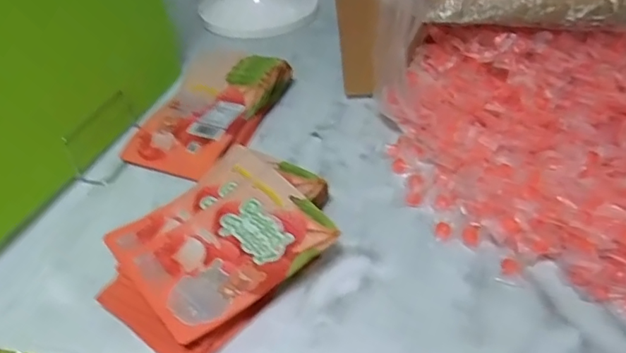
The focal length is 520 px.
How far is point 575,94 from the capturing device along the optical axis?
2.370 feet

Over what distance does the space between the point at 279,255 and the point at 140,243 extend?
0.173 meters

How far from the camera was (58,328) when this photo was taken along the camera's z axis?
0.608 metres

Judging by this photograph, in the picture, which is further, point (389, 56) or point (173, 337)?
point (389, 56)

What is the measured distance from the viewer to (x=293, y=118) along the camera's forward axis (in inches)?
35.19

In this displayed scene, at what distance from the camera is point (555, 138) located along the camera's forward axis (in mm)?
692

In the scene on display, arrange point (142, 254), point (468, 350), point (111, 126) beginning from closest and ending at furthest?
1. point (468, 350)
2. point (142, 254)
3. point (111, 126)

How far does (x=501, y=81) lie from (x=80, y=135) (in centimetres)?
63.2

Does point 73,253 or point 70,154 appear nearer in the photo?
point 73,253

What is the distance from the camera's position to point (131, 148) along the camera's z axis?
82.8cm

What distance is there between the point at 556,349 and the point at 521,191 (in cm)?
19.0

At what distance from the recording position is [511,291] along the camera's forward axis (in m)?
0.591

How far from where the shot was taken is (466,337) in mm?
557

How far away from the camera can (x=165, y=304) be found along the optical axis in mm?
581

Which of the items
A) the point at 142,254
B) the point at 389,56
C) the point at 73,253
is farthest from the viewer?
the point at 389,56

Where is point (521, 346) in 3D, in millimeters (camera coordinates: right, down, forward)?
(222, 181, 544)

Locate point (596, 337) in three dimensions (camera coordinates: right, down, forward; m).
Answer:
(0.305, 0.174, 0.547)

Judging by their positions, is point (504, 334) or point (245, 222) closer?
point (504, 334)

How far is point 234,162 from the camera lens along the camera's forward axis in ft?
2.356

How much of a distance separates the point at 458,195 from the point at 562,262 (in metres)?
0.155

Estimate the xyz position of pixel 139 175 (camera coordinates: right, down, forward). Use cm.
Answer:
(-26.0, -0.1, 79.9)

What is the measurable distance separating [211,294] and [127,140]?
1.169 ft

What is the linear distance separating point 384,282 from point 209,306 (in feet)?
0.668
